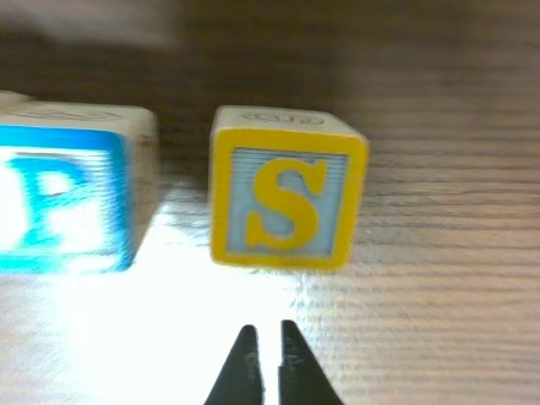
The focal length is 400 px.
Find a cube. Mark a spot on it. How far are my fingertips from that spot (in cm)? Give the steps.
Where the fingertips would meet: at (258, 359), depth: about 9.5 cm
Cube: at (289, 153), depth: about 7.8 cm
Forward = object depth - fingertip depth = 7.8 - 9.5 = -1.7 cm
Right of the fingertips: about 0.6 cm
Down from the fingertips: about -4.7 cm
Total distance = sqrt(forward^2 + right^2 + down^2) = sqrt((-1.7)^2 + 0.6^2 + (-4.7)^2) = 5.0 cm
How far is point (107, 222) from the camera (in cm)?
8.0
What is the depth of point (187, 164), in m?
0.11
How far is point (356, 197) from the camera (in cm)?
8.2
